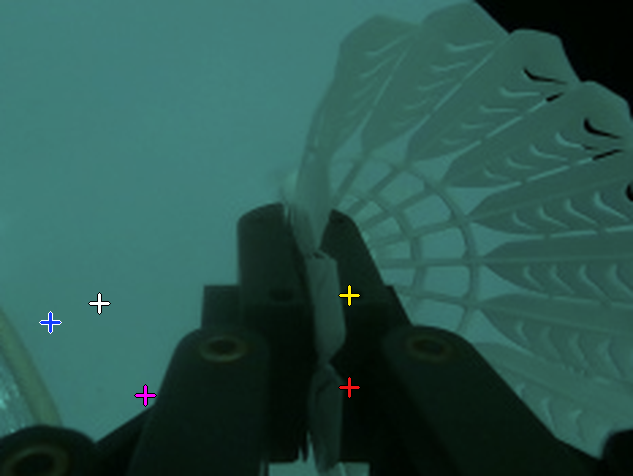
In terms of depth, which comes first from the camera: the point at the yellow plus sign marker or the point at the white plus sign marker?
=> the point at the yellow plus sign marker
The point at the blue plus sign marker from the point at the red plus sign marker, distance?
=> about 10.0 in
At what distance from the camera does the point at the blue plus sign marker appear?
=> about 11.4 in
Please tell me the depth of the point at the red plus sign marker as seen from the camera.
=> about 3.1 in
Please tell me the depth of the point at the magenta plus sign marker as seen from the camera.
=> about 11.8 in
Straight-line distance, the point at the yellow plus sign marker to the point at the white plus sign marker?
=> about 9.9 in
